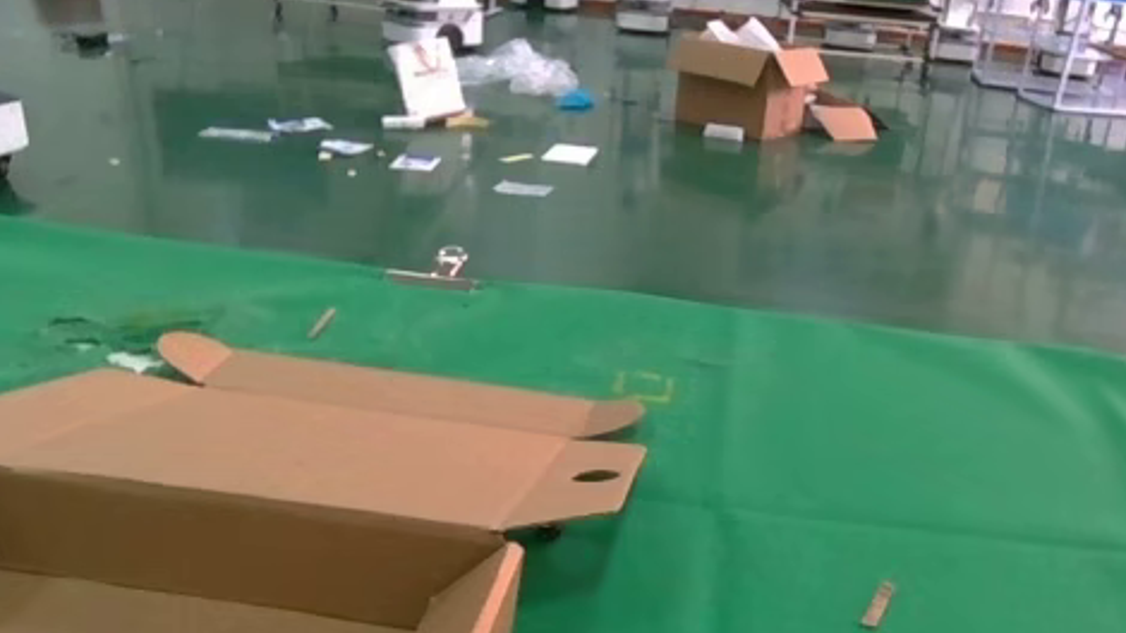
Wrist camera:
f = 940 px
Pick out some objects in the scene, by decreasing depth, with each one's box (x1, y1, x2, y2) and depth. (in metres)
1. clear plastic bag: [458, 38, 580, 98], 4.683 m
2. open cardboard box: [668, 34, 829, 141], 4.122 m
3. metal binder clip: [386, 247, 479, 293], 0.785 m

